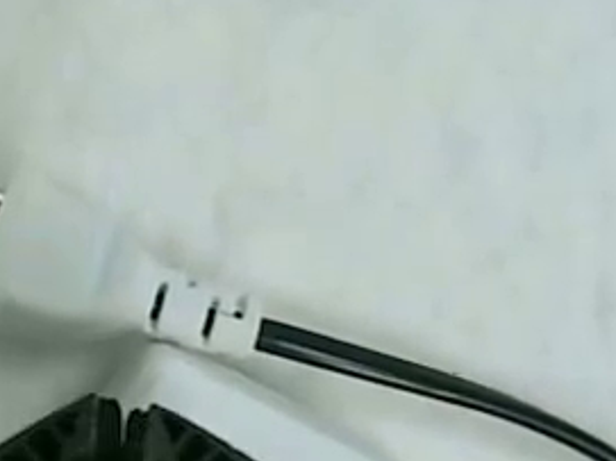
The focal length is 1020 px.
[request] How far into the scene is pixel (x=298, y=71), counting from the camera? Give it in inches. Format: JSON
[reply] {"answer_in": 6.1}
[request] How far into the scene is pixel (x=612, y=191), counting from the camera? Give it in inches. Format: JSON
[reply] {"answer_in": 6.4}
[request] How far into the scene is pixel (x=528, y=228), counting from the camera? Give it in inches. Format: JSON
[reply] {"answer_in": 6.4}
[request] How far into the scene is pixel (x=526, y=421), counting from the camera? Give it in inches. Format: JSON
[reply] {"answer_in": 6.2}
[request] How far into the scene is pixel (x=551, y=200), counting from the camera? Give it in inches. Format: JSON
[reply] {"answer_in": 6.4}
